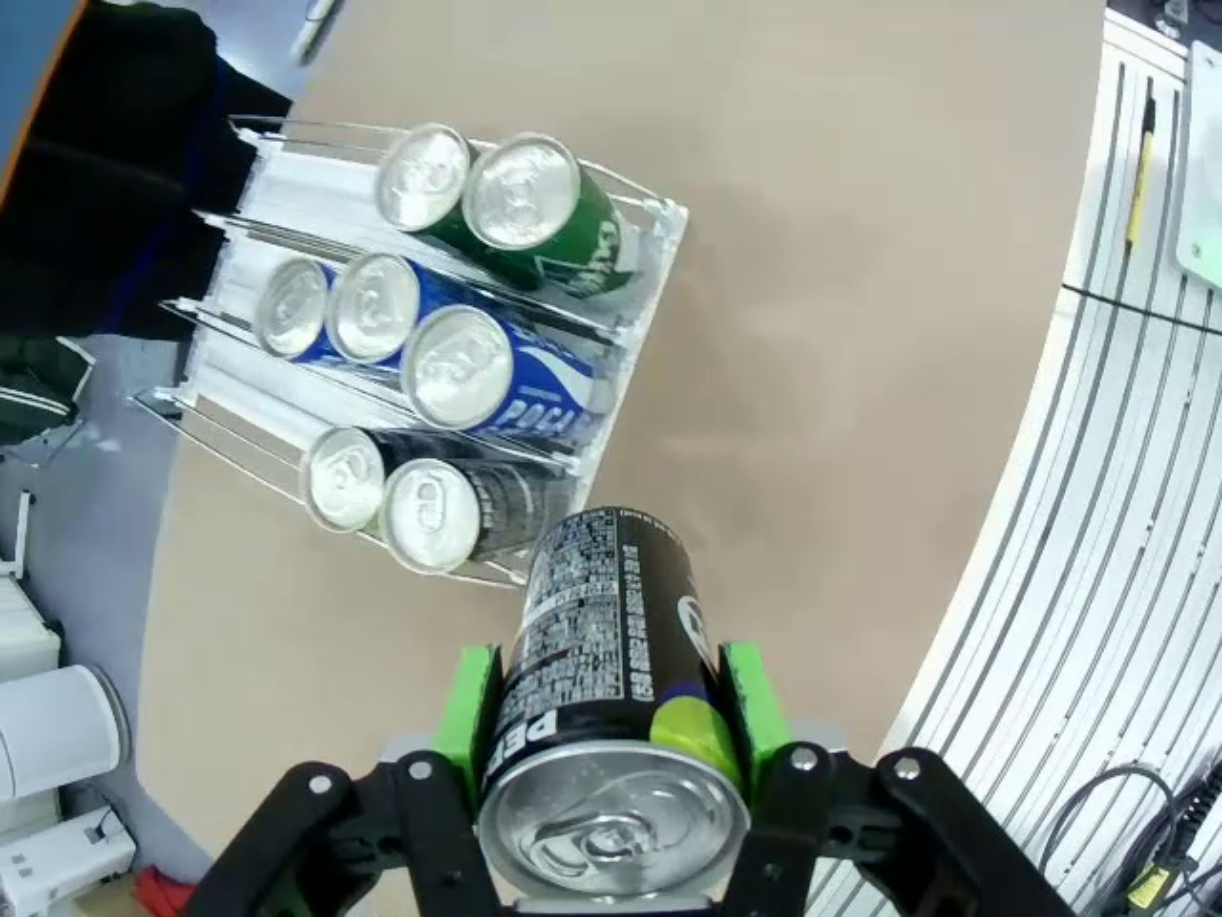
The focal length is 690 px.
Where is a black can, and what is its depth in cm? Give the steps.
Location: (451, 511)
Opposite edges: (474, 459), (474, 558)
Apparent span = 558 - 459 = 99 px
Actual span ≈ 4.5 cm
Depth = focal length * actual span / apparent span = 690 * 4.5 / 99 = 31.4 cm
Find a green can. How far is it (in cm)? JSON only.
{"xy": [426, 167], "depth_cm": 28.3}
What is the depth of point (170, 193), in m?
0.531
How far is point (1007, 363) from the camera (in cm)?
33.9
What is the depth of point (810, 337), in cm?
37.2
